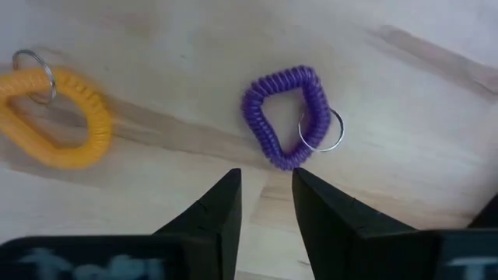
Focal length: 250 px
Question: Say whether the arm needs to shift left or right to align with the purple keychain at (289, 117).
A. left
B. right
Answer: B.

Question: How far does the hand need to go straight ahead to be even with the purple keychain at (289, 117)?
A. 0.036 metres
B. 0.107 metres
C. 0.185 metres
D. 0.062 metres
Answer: A.

